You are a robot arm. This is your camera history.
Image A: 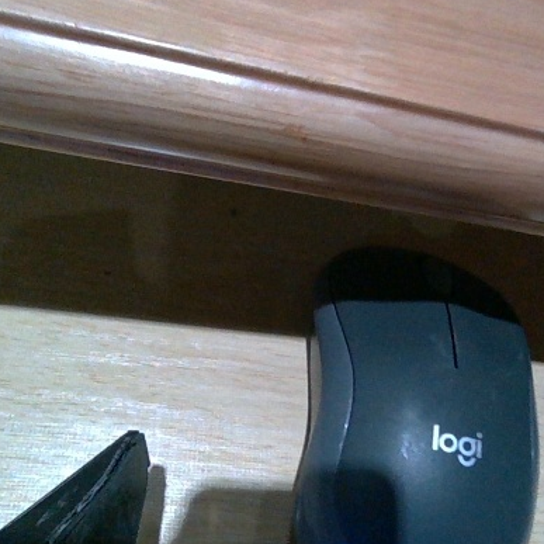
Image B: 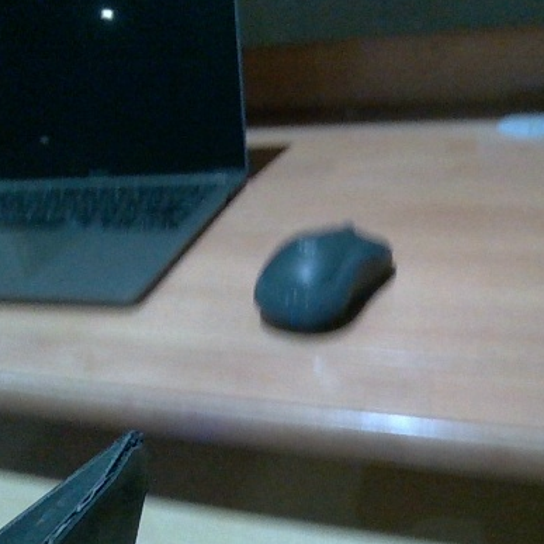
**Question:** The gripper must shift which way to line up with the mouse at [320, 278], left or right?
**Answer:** Left

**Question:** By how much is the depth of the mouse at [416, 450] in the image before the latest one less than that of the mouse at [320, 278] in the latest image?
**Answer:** 179 millimetres

